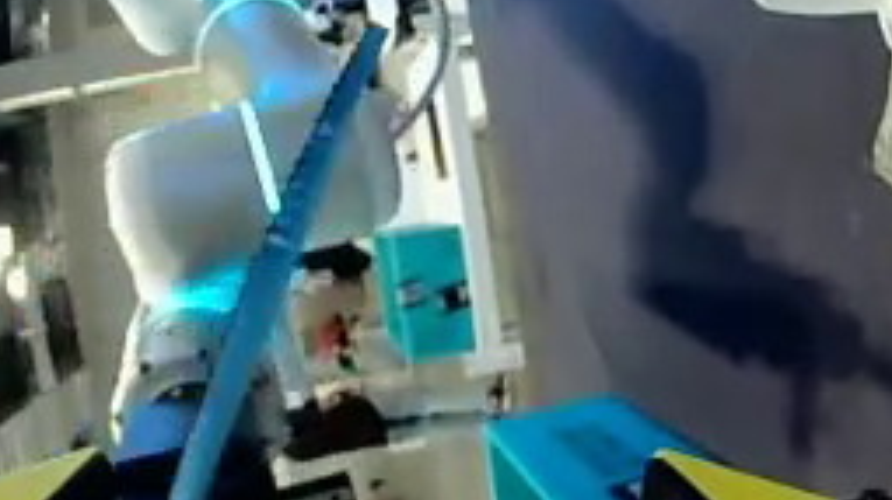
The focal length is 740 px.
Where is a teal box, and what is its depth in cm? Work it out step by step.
Location: (425, 256)
Endpoints: (417, 228), (433, 357)
Span in pixels = sqrt((433 - 417)^2 + (357 - 228)^2) = 130 px
Actual span: about 29.0 cm
Distance = focal length * actual span / span in pixels = 740 * 29.0 / 130 = 165.1 cm
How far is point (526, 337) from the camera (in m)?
1.034
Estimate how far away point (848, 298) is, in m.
0.354
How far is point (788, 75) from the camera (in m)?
0.387
